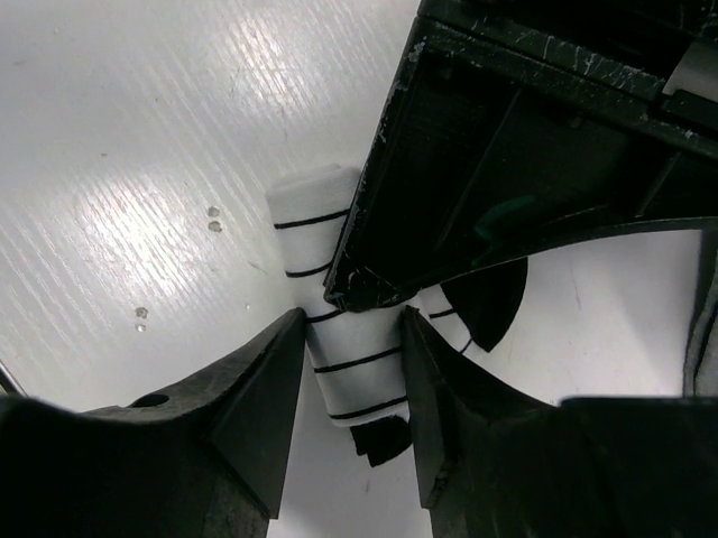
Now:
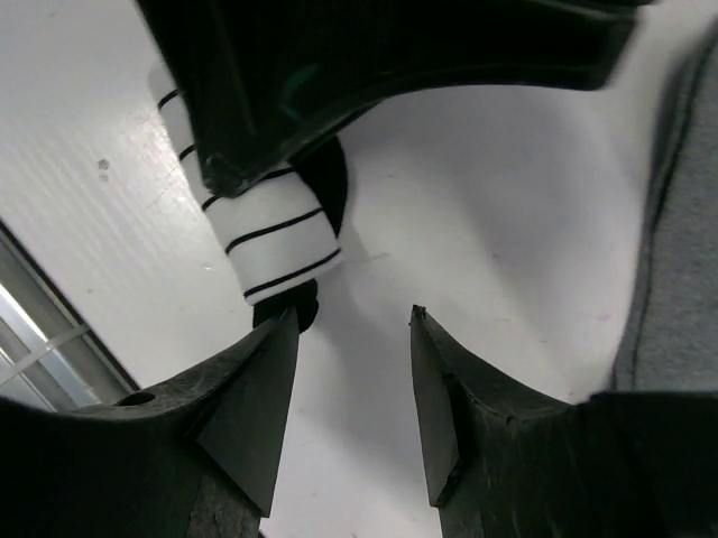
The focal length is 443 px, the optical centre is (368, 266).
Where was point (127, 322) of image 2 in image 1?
hidden
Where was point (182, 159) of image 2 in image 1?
moved
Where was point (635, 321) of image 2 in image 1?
hidden
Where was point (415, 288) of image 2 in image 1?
hidden
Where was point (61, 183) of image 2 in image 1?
[88, 333]
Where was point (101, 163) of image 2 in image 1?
[139, 311]
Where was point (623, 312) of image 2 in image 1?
hidden
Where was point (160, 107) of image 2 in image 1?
moved
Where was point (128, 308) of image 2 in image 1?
hidden
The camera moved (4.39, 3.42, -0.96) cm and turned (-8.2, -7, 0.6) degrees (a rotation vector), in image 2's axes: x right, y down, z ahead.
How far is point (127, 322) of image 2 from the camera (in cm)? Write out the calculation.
Same point in image 1: hidden, so can't triangulate
Estimated depth ≈ 18.1 cm
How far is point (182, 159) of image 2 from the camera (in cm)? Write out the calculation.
Same point in image 1: it moved, so can't triangulate
Estimated depth ≈ 14.5 cm
